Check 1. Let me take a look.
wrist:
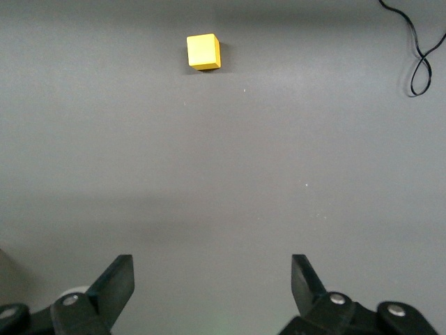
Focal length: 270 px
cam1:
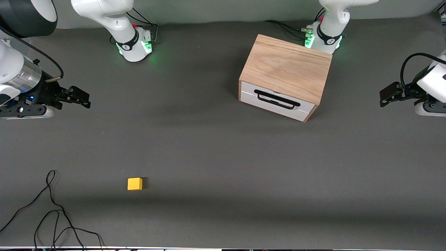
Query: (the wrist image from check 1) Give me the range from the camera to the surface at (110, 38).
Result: 0.52 metres.
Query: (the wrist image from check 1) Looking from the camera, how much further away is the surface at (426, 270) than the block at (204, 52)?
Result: 0.13 metres.
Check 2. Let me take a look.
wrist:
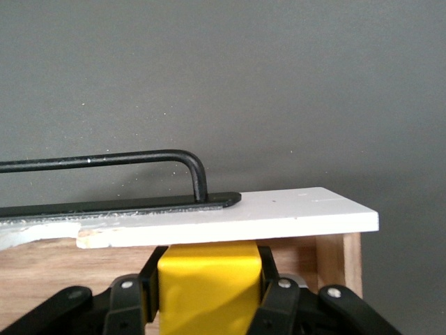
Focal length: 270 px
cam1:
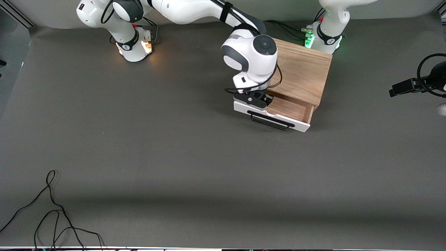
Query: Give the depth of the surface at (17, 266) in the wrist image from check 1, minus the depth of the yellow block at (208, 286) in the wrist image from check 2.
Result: 0.49 metres.
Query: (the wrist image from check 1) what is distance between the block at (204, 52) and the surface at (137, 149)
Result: 0.24 metres.
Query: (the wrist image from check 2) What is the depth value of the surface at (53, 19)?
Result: 0.30 metres.
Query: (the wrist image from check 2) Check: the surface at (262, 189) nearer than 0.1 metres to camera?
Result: No.
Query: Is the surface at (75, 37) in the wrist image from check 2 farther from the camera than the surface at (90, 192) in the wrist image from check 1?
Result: No.
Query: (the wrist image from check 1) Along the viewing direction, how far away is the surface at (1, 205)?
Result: 0.59 metres.
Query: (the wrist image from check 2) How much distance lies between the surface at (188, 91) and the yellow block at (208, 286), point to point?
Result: 0.23 metres.
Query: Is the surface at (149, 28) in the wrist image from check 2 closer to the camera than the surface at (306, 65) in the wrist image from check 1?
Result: Yes.
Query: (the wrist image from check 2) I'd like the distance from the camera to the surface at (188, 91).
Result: 0.30 metres.
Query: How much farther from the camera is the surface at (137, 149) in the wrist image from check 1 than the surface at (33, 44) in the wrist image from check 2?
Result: 0.26 metres.
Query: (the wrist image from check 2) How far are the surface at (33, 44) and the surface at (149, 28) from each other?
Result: 0.13 metres.
